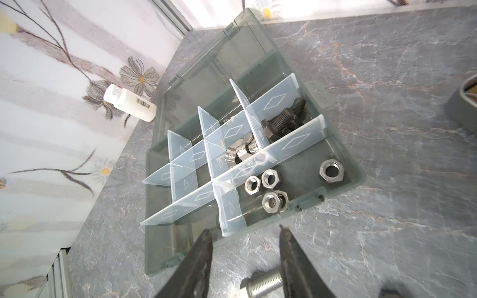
> Moving the long silver screw toward the white bottle: is that a move to the left or to the right in this view?
left
> From the camera's view, to reach the silver nut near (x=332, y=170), which way must the long silver screw travel horizontally?
right
> The long silver screw stays put; to reach it, must the white bottle move farther from the camera or closer to it?
closer
> Compared with the silver nut, is the white bottle farther from the camera or closer to it?
farther
> On the screen, to get to the white bottle, which vertical direction does the long silver screw need to take?
up
> Ignoring horizontal offset, is the white bottle down or up from the silver nut in the frame?
up
